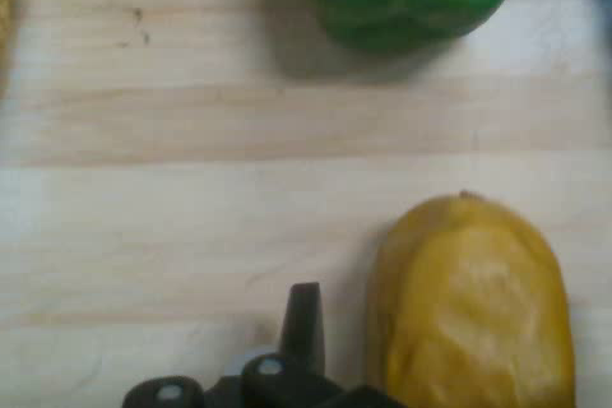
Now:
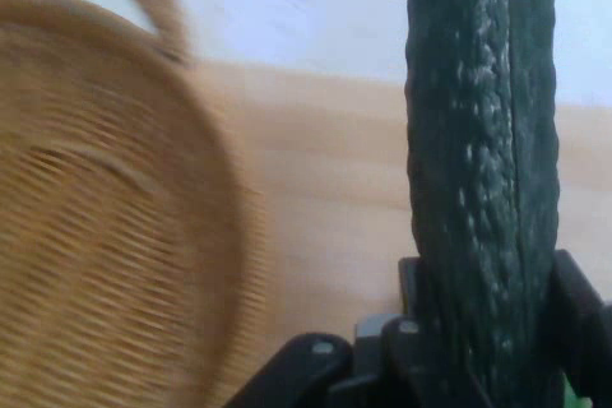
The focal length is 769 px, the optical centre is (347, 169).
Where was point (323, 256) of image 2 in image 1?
out of view
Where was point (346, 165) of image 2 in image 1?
out of view
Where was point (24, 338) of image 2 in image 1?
out of view
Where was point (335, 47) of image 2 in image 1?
out of view
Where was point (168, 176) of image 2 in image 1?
out of view
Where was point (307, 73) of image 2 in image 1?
out of view
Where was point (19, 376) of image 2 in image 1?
out of view
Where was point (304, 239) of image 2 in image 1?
out of view
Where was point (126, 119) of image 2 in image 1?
out of view
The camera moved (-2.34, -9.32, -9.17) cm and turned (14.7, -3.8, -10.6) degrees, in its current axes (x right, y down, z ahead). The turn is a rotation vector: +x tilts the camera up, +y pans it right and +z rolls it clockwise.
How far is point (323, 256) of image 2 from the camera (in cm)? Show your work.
Match in image 1: out of view, so can't triangulate
Depth by eye ≈ 37.7 cm
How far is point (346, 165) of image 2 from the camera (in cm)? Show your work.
Match in image 1: out of view, so can't triangulate
Depth by eye ≈ 39.5 cm
